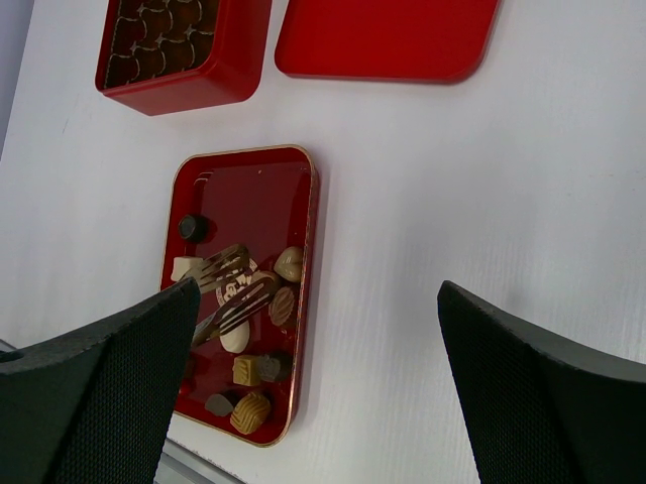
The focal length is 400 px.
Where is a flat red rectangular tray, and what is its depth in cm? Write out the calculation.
Location: (253, 193)
Edge pixels: (221, 431), (248, 151)
Size in pixels = sqrt((248 - 221)^2 + (431 - 151)^2) = 281 px
Actual size ≈ 24.0 cm
Distance = focal length * actual size / size in pixels = 400 * 24.0 / 281 = 34.2 cm
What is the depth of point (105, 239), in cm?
47.8
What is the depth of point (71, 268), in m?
0.511
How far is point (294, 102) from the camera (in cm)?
35.2
